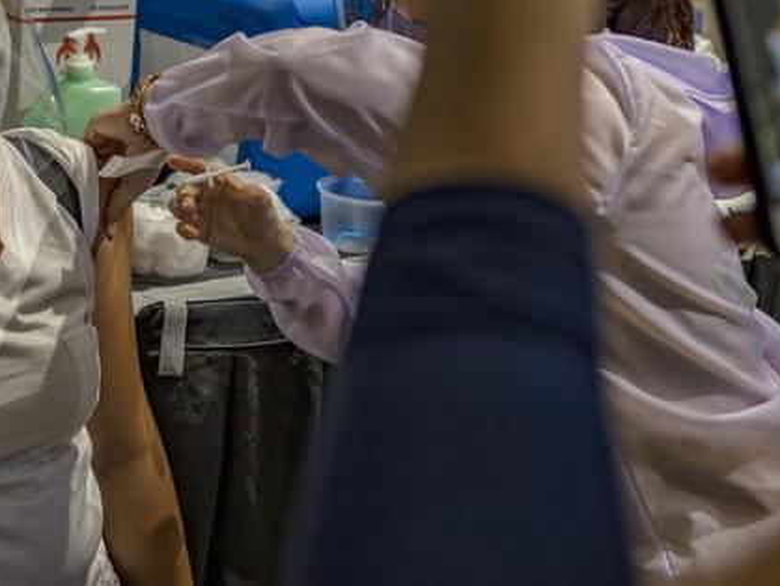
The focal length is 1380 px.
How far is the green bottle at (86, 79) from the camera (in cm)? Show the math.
Opposite edges: (68, 32), (87, 125)
Actual size ≈ 13.4 cm
Size in pixels = √((87 − 68)² + (125 − 32)²) = 95 px
Distance = focal length × actual size / size in pixels = 1380 × 13.4 / 95 = 194.7 cm
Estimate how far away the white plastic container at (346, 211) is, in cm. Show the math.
Opposite edges: (351, 176), (351, 256)
Actual size ≈ 11.7 cm
Size in pixels = 256 − 176 = 80 px
Distance = focal length × actual size / size in pixels = 1380 × 11.7 / 80 = 201.8 cm
